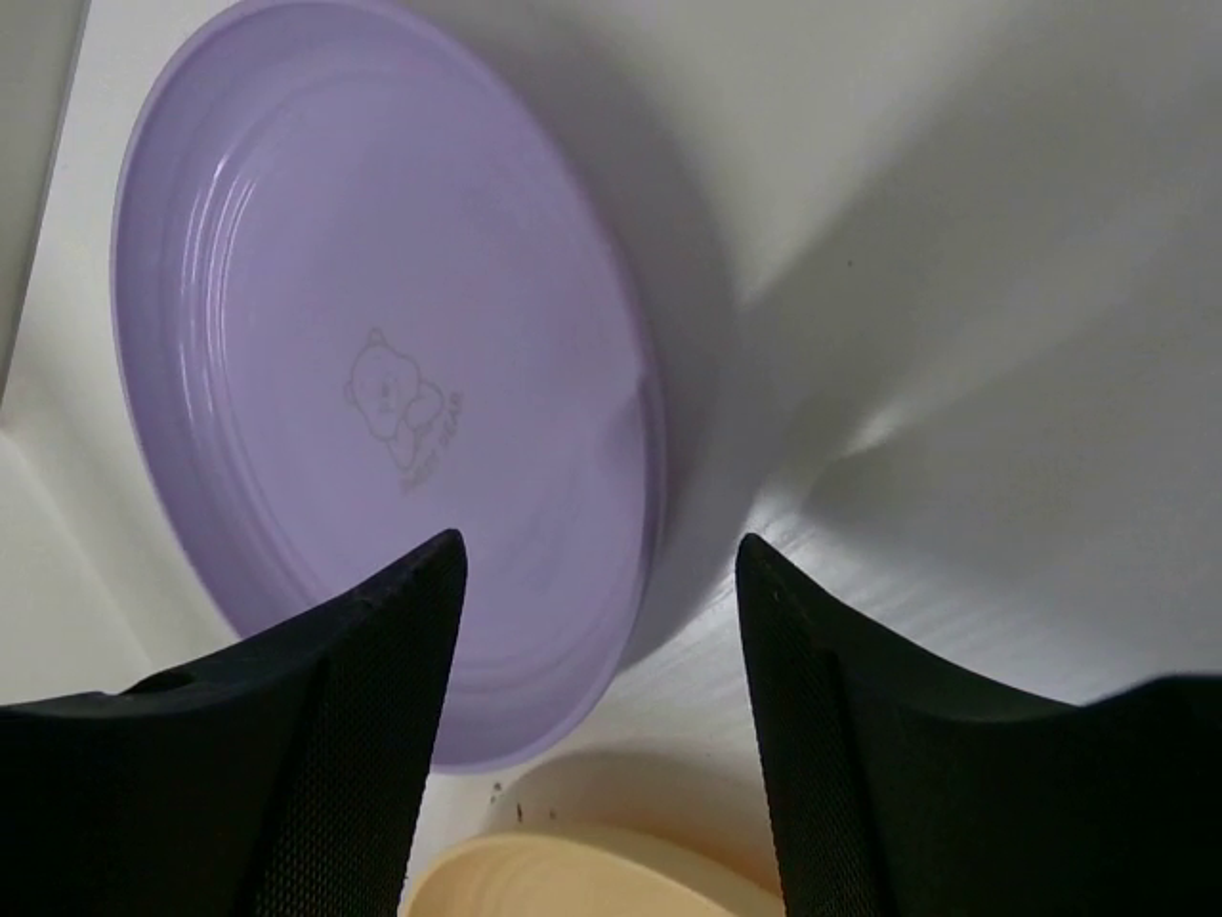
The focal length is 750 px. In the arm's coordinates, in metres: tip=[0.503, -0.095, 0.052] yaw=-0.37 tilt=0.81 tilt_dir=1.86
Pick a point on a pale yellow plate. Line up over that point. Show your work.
Pale yellow plate: at (575, 870)
Going straight down, the gripper lands at: (663, 513)
Offset right in the picture ~ -0.028 m
Offset up in the picture ~ -0.116 m
Picture right, in the arm's axes = (cos(yaw), sin(yaw)) = (cos(-0.37), sin(-0.37)) = (0.932, -0.362)
Picture up, in the arm's axes = (-sin(yaw), cos(yaw)) = (0.362, 0.932)
Move = offset right * picture right + offset up * picture up = -0.028 * (0.932, -0.362) + (-0.116) * (0.362, 0.932) = (-0.068, -0.098) m
Target = tip + move = (0.503, -0.095) + (-0.068, -0.098) = (0.435, -0.193) m
Length of the move = sqrt((-0.068)**2 + (-0.098)**2) = 0.119 m
Lined up before the move (within 0.02 m)? 0.119 >= 0.02, so no
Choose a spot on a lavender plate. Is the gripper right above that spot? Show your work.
Lavender plate: at (384, 348)
Going straight down, the gripper lands at: (663, 513)
Offset right in the picture ~ -0.090 m
Offset up in the picture ~ 0.030 m
Picture right, in the arm's axes = (cos(yaw), sin(yaw)) = (cos(-0.37), sin(-0.37)) = (0.932, -0.362)
Picture up, in the arm's axes = (-sin(yaw), cos(yaw)) = (0.362, 0.932)
Move = offset right * picture right + offset up * picture up = -0.090 * (0.932, -0.362) + 0.030 * (0.362, 0.932) = (-0.073, 0.061) m
Target = tip + move = (0.503, -0.095) + (-0.073, 0.061) = (0.430, -0.034) m
Length of the move = sqrt((-0.073)**2 + 0.061**2) = 0.095 m
Lined up (within 0.02 m)? 0.095 >= 0.02, so no
